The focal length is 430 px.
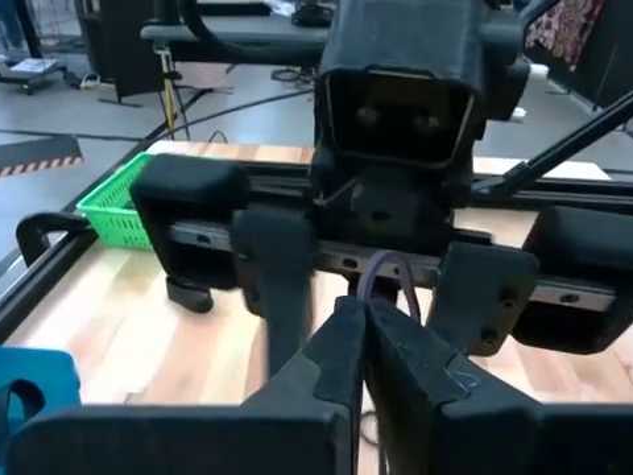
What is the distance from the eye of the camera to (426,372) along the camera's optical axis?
0.067 meters

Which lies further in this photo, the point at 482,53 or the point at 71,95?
the point at 71,95

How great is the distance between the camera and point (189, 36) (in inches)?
34.13

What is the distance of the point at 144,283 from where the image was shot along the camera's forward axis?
17.29 inches

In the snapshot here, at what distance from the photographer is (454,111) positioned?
0.411 ft

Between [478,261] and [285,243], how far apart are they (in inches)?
2.42

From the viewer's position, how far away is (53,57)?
4216 mm

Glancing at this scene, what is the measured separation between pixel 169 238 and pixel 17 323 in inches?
12.09

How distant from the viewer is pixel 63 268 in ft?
1.469

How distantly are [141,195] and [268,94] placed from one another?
143.07 inches

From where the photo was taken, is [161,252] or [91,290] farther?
[91,290]

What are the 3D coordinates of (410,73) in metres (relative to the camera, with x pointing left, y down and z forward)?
(-0.026, -0.045, 0.117)

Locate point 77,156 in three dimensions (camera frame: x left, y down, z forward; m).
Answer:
(1.525, -0.517, 2.752)

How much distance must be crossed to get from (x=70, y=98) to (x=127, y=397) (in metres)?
4.141

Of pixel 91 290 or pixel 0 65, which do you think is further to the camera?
pixel 0 65

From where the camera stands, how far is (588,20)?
358.3 centimetres

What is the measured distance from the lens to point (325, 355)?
0.073 meters

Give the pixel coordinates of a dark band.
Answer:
(379, 280)
